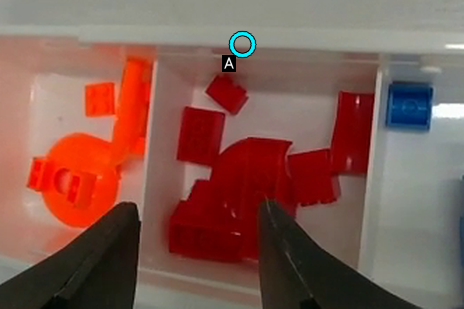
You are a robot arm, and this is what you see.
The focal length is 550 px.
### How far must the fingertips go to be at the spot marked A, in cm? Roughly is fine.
Around 6 centimetres.

